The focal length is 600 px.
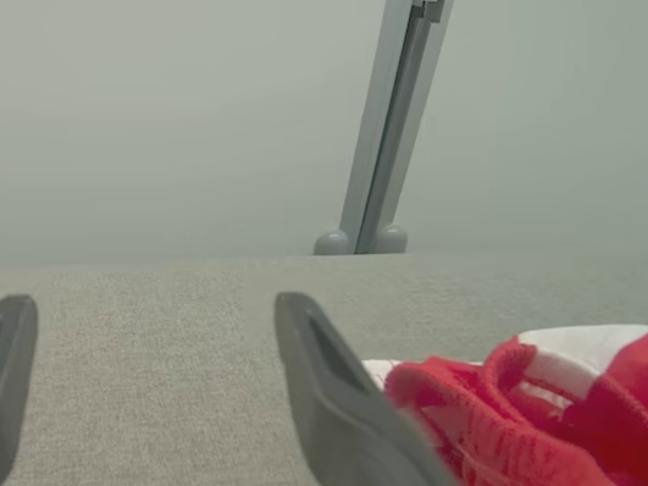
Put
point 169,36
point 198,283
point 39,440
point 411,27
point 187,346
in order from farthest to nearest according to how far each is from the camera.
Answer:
point 411,27 → point 169,36 → point 198,283 → point 187,346 → point 39,440

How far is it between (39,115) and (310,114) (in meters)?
0.276

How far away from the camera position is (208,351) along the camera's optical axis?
0.276 meters

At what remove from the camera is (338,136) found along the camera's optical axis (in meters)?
0.674

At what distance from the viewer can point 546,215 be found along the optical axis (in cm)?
83.1

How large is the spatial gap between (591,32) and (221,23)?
1.313 feet

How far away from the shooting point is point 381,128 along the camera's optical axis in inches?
27.34

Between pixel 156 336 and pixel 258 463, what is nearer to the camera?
pixel 258 463

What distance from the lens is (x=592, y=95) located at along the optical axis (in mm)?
764

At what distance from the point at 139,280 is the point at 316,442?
27.4 cm

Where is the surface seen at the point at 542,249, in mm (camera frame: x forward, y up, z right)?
(856, -10, 269)

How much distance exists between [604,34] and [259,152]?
388 mm

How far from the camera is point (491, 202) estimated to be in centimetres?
79.3

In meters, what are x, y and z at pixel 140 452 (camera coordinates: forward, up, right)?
(0.209, -0.077, -0.066)

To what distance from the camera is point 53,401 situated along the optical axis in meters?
0.224

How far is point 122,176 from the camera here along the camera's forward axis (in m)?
0.595

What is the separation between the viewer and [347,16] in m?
0.613

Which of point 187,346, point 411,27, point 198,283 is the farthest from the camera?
point 411,27

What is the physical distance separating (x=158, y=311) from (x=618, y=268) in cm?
31.1

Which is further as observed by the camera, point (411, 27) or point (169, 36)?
point (411, 27)

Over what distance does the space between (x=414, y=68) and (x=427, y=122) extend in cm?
6.3

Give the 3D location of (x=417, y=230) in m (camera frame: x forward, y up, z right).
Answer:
(0.783, 0.015, 0.108)
